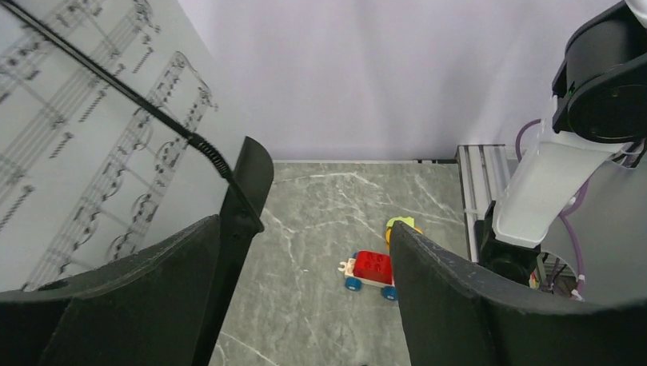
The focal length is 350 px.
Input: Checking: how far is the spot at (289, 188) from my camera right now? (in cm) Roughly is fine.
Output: 75 cm, roughly.
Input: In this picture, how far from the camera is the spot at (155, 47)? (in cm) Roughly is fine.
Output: It's roughly 15 cm from the lens.
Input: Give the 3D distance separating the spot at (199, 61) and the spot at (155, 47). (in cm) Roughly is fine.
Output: Roughly 3 cm in a straight line.
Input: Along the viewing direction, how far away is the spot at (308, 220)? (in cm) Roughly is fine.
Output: About 69 cm from the camera.
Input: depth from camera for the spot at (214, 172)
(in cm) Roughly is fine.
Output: About 18 cm.
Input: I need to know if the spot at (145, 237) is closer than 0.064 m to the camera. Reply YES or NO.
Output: NO
